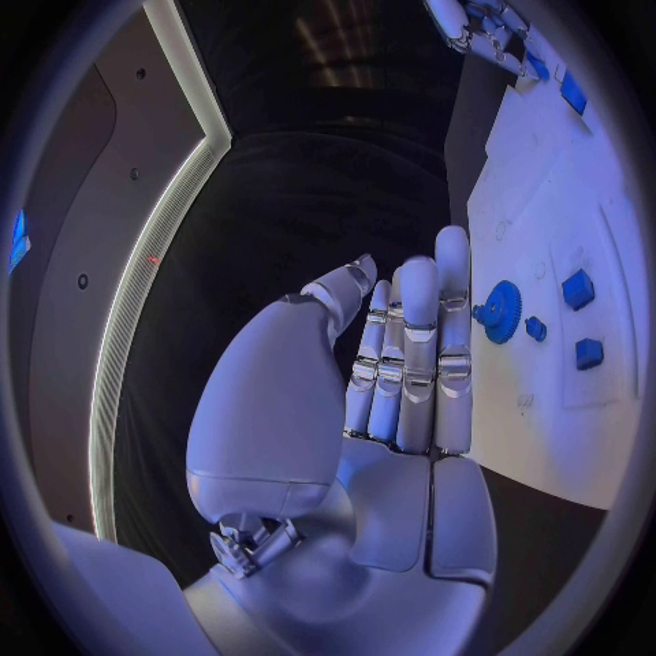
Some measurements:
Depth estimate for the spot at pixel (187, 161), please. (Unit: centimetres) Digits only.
102.3
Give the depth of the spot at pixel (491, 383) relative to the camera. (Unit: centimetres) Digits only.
17.2
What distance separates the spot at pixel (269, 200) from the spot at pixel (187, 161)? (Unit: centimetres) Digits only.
102.9
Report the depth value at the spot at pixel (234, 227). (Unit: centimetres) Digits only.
89.8
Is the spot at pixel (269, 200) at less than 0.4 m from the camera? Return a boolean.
false
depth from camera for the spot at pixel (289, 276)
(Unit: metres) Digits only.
0.736
